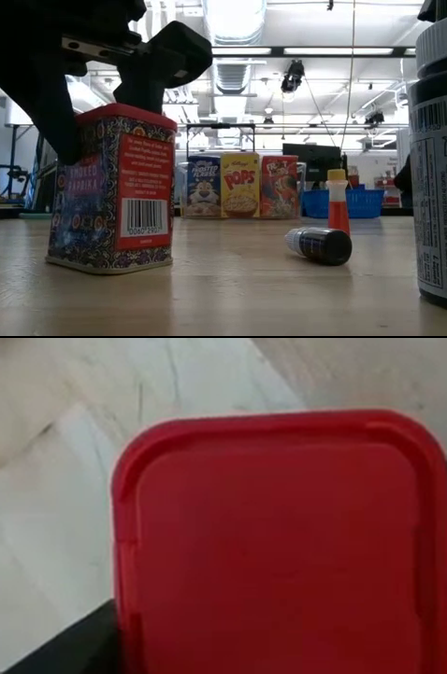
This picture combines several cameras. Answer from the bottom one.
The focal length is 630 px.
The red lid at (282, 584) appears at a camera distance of 8.5 centimetres.
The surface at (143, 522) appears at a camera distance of 8.6 centimetres.
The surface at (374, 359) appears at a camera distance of 16.2 centimetres.
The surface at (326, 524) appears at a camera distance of 8.4 centimetres.
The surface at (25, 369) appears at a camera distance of 17.3 centimetres.
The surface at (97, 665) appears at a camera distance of 8.1 centimetres.
